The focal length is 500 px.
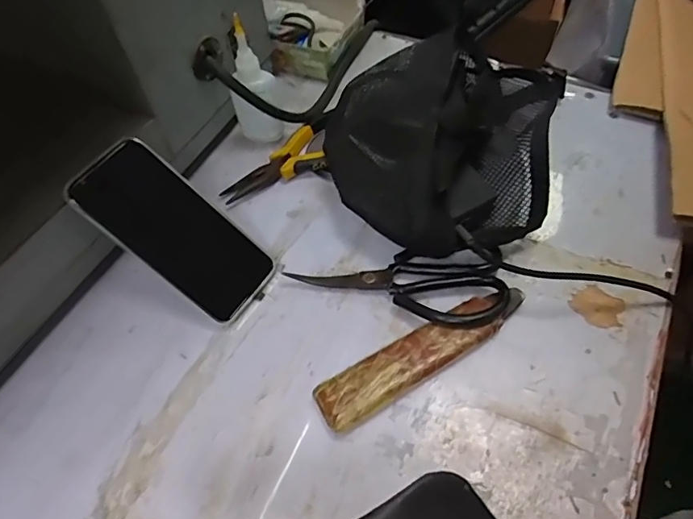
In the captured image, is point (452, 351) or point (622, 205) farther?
point (622, 205)

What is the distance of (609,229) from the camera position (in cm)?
46.5

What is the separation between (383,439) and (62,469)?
0.237 meters

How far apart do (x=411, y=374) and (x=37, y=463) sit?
0.285 m

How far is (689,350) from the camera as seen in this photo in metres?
1.046

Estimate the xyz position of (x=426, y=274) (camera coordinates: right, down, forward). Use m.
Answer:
(0.070, 0.013, 0.437)

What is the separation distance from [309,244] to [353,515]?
0.233 metres

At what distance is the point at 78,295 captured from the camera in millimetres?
462

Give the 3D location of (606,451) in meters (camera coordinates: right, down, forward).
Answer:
(0.189, 0.140, 0.357)

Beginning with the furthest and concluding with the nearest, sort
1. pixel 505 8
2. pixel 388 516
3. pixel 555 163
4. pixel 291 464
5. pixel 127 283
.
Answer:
pixel 505 8
pixel 555 163
pixel 127 283
pixel 291 464
pixel 388 516

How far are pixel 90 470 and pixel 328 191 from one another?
30.6cm

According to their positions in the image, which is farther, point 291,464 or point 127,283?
point 127,283

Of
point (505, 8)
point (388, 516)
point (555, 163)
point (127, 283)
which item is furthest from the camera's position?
point (505, 8)

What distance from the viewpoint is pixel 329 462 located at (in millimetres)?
370

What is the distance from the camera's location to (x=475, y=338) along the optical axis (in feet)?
1.290

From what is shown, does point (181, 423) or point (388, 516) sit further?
point (181, 423)

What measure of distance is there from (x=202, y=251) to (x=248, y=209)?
0.270ft

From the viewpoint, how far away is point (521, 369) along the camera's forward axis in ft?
1.294

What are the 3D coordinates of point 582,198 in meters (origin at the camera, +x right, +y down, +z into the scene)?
(0.234, -0.060, 0.488)

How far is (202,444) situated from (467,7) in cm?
80.9

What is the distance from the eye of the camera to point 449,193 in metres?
0.406

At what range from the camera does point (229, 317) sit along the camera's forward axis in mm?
436

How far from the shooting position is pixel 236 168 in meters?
0.526
